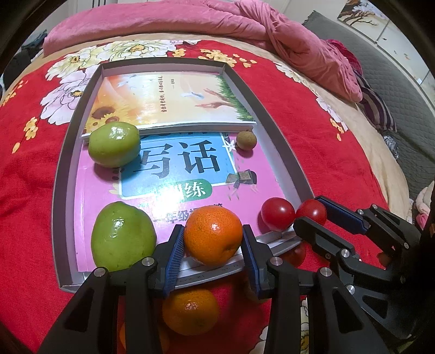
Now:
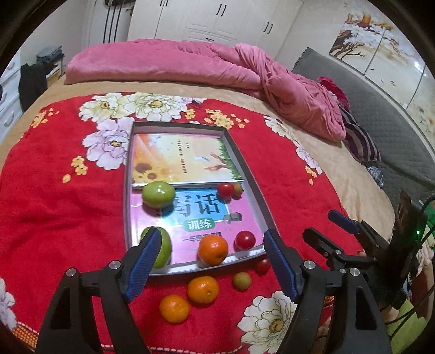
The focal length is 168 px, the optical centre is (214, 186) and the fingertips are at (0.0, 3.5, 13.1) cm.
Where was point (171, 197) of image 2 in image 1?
[133, 144]
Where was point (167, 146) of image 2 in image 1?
[143, 83]
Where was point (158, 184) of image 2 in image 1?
[112, 126]
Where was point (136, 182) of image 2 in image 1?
[87, 132]
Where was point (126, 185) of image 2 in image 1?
[69, 135]
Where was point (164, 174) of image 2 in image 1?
[131, 116]
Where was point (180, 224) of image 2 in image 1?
[152, 192]
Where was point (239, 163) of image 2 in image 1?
[249, 102]
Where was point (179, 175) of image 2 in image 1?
[154, 115]
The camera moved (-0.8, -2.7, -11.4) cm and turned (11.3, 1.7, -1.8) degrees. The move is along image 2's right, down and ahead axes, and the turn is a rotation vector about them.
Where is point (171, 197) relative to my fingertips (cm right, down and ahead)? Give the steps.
Match in image 1: (133, 144)
Lens distortion: too large to triangulate
Estimated depth ≈ 24.0 cm
Right of the camera = (x - centre x) · depth / focal length = (171 - 214) · 24.0 / 168 = -6.1 cm
Down from the camera = (y - centre y) · depth / focal length = (197 - 186) · 24.0 / 168 = 1.6 cm
Offset = (right, down, depth) - fingertips = (-6.1, 1.6, 24.0) - (0.0, 3.5, 13.1) = (-6.1, -1.9, 10.9) cm
If I closed now, would that point be between the fingertips? no
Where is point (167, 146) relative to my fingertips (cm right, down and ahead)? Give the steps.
Match in image 1: (143, 83)
Lens distortion: too large to triangulate
Estimated depth ≈ 33.0 cm
Right of the camera ≈ -9.6 cm
Down from the camera ≈ -8.3 cm
Offset = (right, down, depth) - fingertips = (-9.6, -8.3, 33.0) - (0.0, 3.5, 13.1) = (-9.6, -11.8, 19.9) cm
If I closed now, would that point be between the fingertips? no
